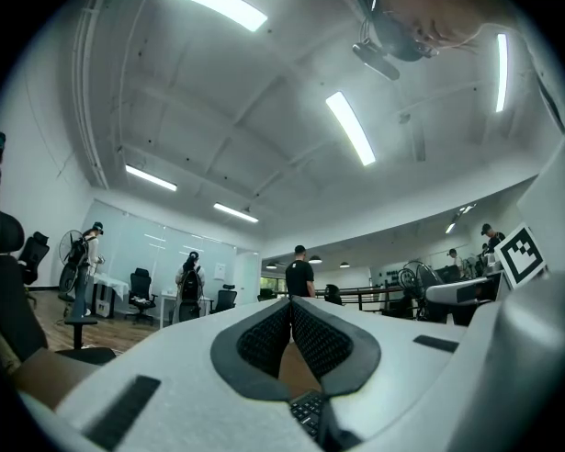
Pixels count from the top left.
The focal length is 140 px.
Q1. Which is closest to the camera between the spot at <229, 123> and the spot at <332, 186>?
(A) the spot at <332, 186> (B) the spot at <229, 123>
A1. (B)

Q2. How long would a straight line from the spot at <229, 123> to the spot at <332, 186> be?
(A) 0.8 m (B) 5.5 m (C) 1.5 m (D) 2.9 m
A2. (D)

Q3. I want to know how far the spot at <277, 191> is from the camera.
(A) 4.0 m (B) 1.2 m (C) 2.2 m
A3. (A)

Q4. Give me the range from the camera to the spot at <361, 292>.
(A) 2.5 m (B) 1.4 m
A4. (A)

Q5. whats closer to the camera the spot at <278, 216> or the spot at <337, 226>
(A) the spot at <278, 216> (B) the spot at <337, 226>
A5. (B)

